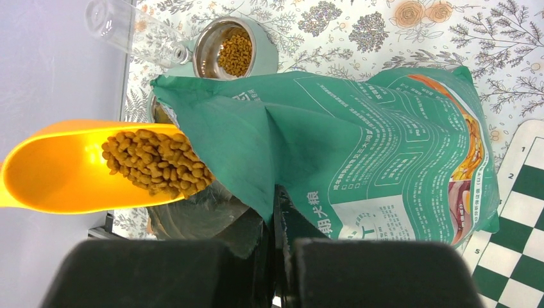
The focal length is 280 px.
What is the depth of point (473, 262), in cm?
38.2
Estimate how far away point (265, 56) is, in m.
0.478
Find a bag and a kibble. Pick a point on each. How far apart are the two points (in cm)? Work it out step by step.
Bag: pixel (373, 147), depth ≈ 16.1 cm
Kibble: pixel (153, 158), depth ≈ 17.2 cm
Gap in the image plane ≈ 13.3 cm
Depth gap = 17.2 - 16.1 = 1.1 cm
Distance = √(gap in the image plane² + depth gap²) = √(13.3² + 1.1²) = 13.3 cm
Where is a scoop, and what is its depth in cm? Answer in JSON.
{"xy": [57, 179], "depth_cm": 17.3}
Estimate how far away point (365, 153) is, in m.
0.160
